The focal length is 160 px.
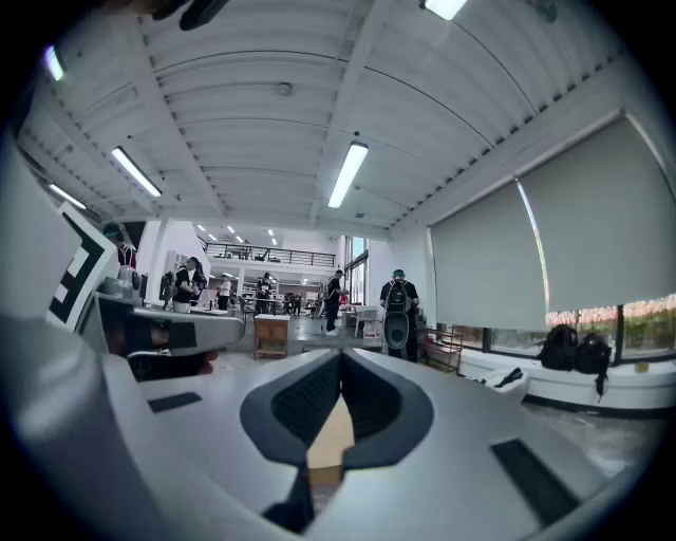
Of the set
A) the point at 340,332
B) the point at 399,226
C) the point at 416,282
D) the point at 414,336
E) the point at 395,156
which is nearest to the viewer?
the point at 395,156

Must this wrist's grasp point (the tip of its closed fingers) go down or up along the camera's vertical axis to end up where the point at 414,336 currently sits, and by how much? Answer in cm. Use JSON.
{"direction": "down", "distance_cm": 82.2}

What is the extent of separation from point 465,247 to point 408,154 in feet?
5.077

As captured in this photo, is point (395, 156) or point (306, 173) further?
point (306, 173)

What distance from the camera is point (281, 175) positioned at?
2.050 meters

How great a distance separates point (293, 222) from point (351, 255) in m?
3.048

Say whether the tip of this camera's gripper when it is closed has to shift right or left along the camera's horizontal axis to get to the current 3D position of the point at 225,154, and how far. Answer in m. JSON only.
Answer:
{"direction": "left", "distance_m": 1.508}

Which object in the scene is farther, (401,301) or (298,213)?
(298,213)

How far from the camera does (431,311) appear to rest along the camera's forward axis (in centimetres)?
251.7

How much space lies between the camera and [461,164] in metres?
1.608

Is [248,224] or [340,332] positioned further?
[340,332]

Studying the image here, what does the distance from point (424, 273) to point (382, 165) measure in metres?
1.871

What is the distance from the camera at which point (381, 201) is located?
2.654 m

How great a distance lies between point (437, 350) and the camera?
1919mm

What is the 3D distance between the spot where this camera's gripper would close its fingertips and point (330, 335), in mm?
3688

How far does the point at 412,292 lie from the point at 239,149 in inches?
116.09

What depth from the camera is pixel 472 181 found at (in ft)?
5.314

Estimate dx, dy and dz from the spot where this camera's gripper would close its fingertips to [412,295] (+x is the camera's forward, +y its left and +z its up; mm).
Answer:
(2004, -971, -264)

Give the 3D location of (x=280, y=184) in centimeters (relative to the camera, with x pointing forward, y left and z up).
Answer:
(222.7, 97.4, 137.6)

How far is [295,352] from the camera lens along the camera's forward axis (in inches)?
111.18

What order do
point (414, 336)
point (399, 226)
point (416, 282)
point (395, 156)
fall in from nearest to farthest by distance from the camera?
point (395, 156) → point (414, 336) → point (416, 282) → point (399, 226)

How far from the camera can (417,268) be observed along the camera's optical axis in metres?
2.816

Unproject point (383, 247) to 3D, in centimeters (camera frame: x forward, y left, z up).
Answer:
(399.7, -104.9, 63.1)

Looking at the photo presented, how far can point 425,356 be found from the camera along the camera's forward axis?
2334 mm

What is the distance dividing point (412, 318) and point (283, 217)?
295.9cm

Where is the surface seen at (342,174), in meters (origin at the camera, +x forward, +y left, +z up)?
(1.659, 0.001, 1.111)

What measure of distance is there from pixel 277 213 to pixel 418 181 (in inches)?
104.41
